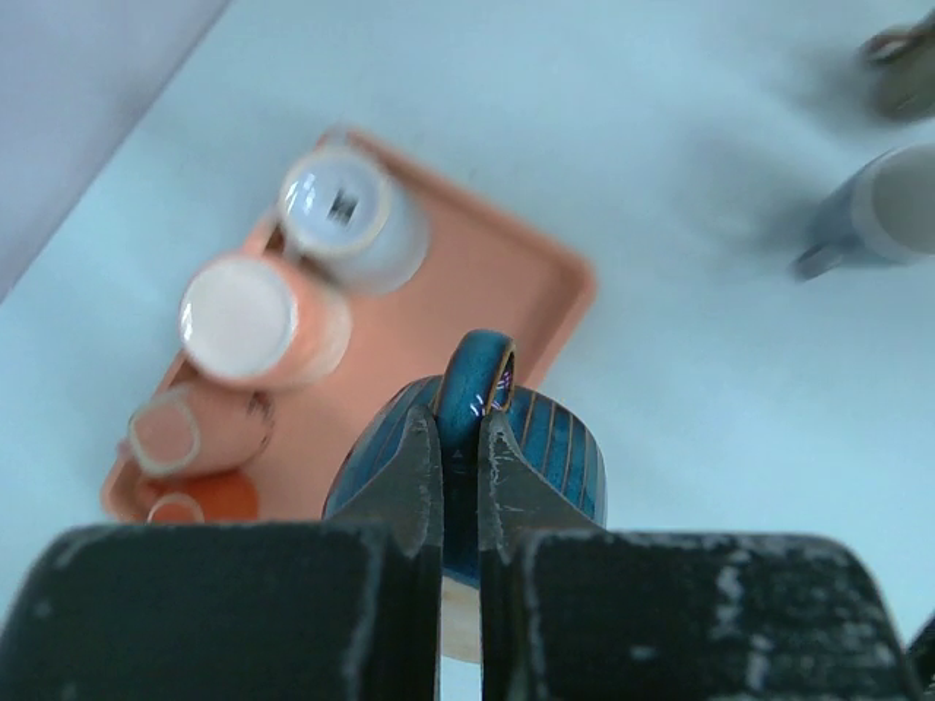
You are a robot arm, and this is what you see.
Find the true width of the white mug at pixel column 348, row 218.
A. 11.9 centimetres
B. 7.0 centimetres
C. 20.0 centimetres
B. 7.0 centimetres

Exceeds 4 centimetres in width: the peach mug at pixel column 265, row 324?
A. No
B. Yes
B. Yes

